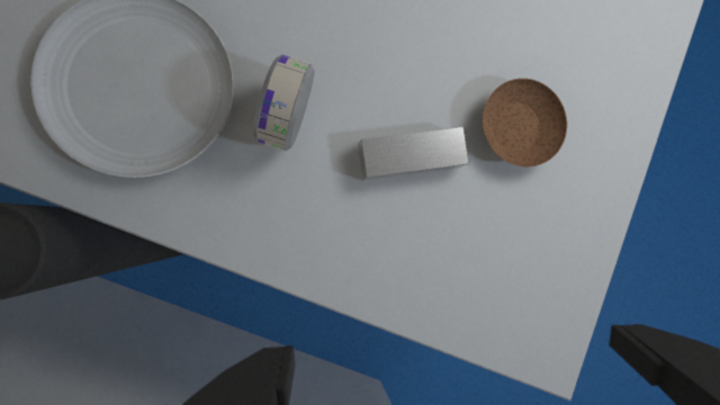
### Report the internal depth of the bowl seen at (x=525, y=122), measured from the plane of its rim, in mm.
20

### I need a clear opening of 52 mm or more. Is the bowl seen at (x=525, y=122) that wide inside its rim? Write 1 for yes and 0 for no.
1

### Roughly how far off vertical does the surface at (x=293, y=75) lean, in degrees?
68

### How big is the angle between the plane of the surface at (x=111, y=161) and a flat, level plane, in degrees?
24

